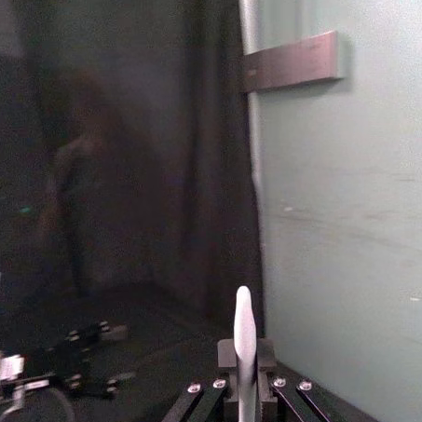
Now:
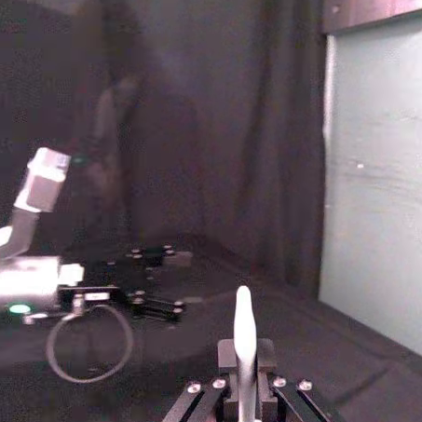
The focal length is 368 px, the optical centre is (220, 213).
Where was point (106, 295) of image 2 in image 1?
[45, 382]
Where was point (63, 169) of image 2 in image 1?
out of view
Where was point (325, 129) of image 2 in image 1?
[255, 176]
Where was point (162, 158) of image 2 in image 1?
[104, 216]
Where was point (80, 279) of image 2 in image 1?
[20, 370]
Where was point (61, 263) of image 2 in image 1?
[0, 357]
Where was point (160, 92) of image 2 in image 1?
[97, 155]
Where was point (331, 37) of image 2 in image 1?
[251, 96]
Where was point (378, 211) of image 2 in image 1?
[307, 249]
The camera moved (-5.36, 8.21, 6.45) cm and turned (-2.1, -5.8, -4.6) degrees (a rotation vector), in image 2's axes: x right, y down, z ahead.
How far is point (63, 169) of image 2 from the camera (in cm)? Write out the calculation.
Same point in image 1: out of view, so can't triangulate
Depth ≈ 31.6 cm
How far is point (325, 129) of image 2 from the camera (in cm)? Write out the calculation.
Same point in image 1: (255, 176)
Lens distortion: small
Corrected for the turn = (255, 176) rotated by (2.1, 5.8, 4.6) degrees = (297, 166)
Parallax in y = 166 - 129 = 37 px
Pixels from centre = 166 - 213 = -47 px
Depth = (focal length * move down - pixels from centre * move ahead) / parallax = (368 * 8.21 - (-47) * 6.45) / 37 = (3021.28 - (-303.15)) / 37 = 3324.43 / 37 = 89.8 cm
